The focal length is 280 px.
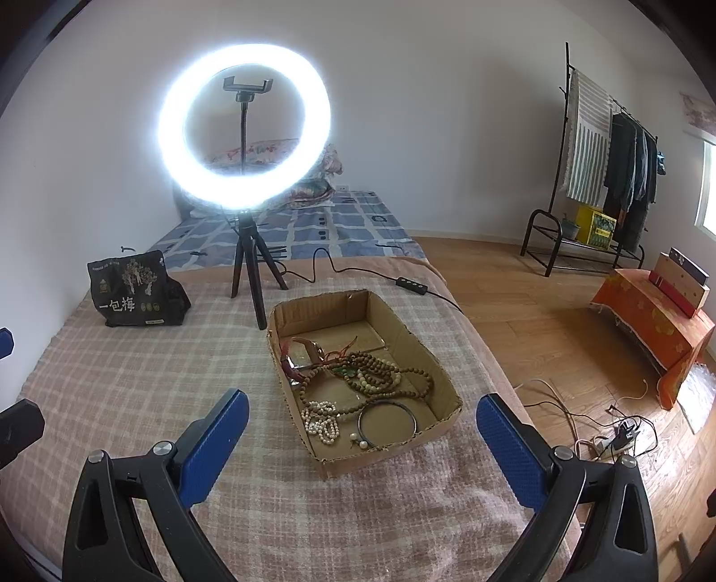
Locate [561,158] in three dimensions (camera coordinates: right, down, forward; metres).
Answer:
(1.279, -0.968, 1.193)

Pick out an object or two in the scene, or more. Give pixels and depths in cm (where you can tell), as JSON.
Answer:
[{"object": "ring light", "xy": [244, 148]}, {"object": "bag", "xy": [134, 289], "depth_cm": 40.0}, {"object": "pearl strand", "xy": [322, 419]}, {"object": "checked blanket", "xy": [134, 385], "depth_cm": 31.5}, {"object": "cardboard tray", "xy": [427, 362], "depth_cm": 33.1}, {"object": "bangle", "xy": [387, 421]}]

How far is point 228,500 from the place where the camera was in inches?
8.48

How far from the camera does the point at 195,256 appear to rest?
2.367 feet

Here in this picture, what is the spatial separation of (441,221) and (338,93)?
1090 mm

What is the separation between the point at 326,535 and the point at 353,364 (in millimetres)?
230

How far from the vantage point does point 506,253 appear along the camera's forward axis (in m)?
1.716

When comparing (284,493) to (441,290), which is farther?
(441,290)

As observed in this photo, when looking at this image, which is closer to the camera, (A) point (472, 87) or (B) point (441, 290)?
(B) point (441, 290)

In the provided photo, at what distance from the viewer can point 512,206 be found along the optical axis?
1727 mm

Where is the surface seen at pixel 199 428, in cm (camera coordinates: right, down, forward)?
(-5.5, 4.0, 7.7)

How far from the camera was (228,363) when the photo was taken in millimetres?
381

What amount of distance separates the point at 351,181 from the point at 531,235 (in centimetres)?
143.6

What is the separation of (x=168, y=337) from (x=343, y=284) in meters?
0.372

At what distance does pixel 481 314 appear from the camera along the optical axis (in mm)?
1093

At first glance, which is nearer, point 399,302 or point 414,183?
point 399,302

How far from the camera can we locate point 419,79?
3.904 feet

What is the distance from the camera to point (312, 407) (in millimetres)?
311
